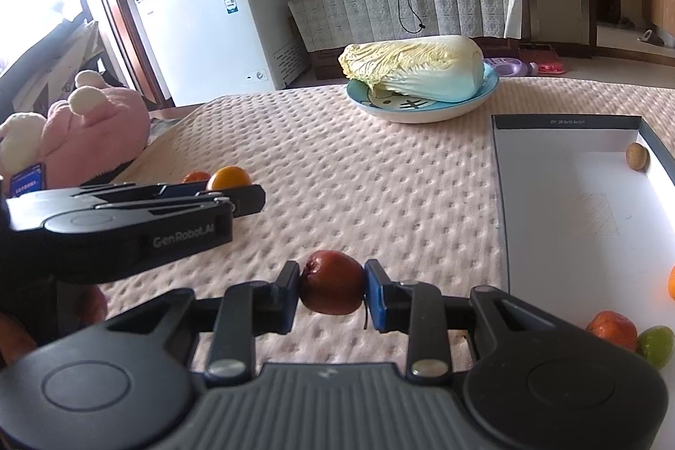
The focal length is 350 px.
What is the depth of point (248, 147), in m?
0.46
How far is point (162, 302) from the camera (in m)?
0.08
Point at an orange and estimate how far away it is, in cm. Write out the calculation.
Location: (226, 178)
Edges: (209, 180), (248, 174)
Span in pixels = √((248 - 209)² + (180 - 174)²) = 39 px
Actual span ≈ 2.7 cm
Distance from the camera = focal length × actual span / span in pixels = 350 × 2.7 / 39 = 24.2 cm
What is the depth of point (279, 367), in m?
0.06
